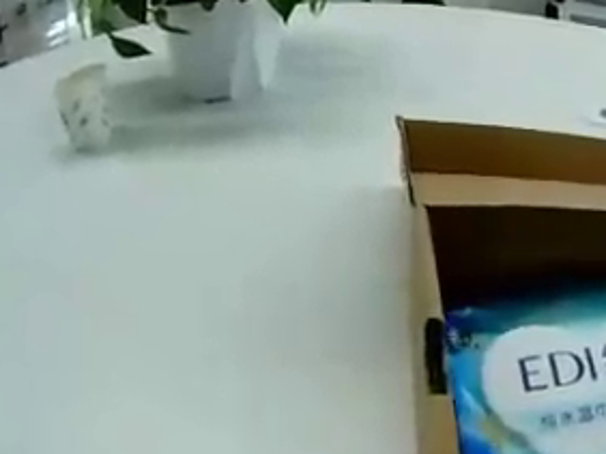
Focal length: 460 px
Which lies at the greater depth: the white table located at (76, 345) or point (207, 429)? the white table located at (76, 345)
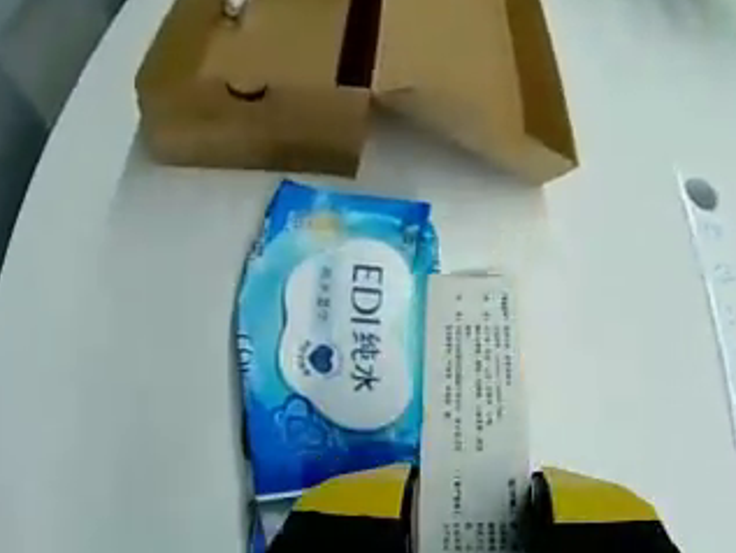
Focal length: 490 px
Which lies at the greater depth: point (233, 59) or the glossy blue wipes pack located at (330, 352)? point (233, 59)
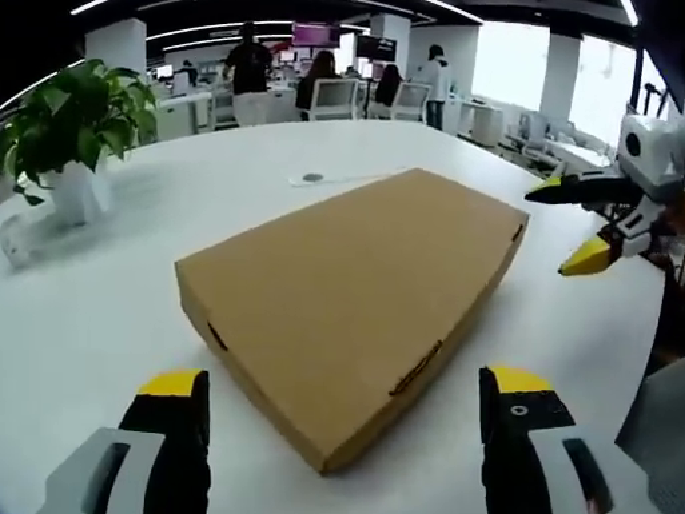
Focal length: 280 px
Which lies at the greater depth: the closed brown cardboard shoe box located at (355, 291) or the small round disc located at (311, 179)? the small round disc
